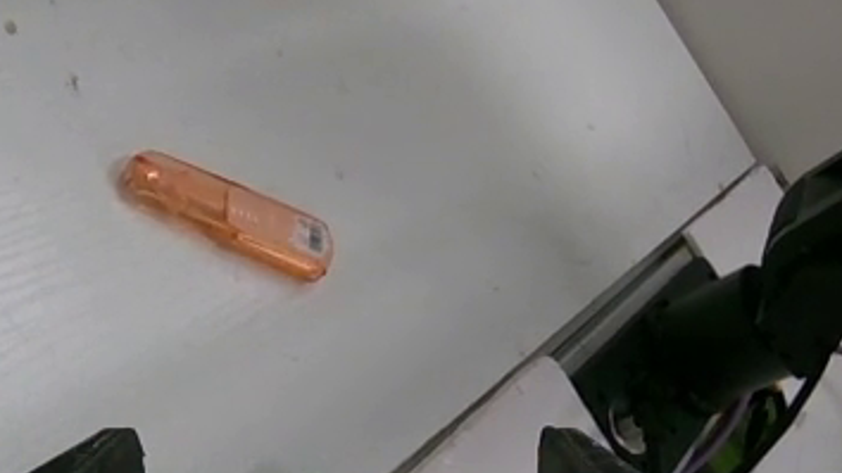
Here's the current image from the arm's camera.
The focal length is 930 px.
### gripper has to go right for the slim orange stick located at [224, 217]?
Nope.

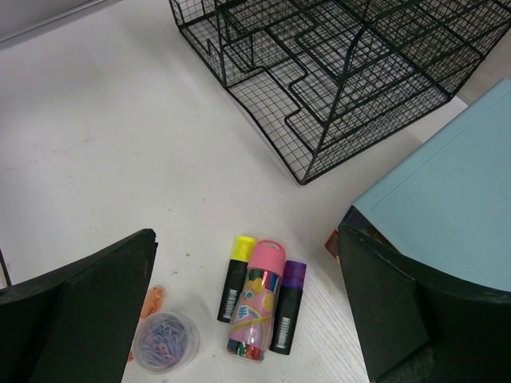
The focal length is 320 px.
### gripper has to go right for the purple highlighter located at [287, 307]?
Yep.

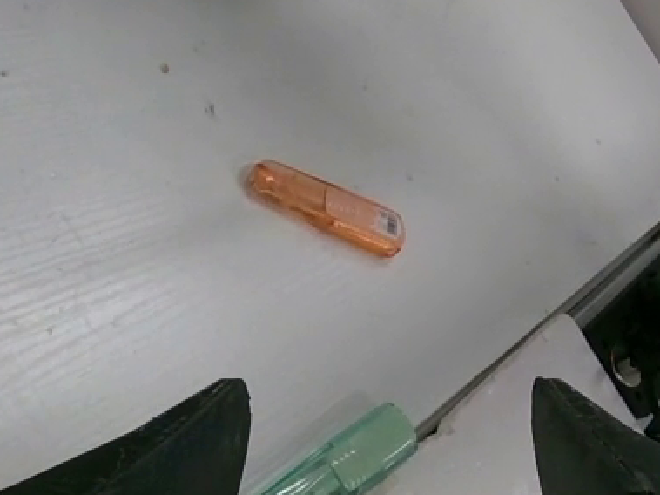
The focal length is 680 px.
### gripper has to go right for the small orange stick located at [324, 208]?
Nope.

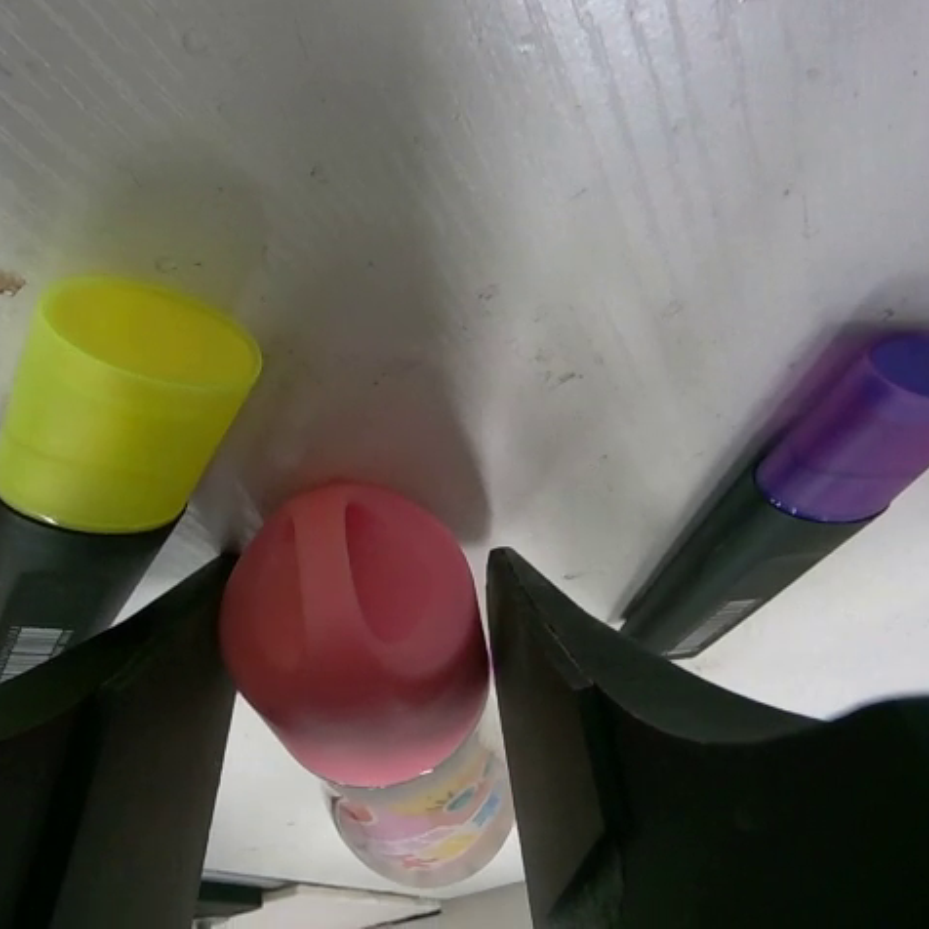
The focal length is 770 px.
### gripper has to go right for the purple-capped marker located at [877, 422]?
Yep.

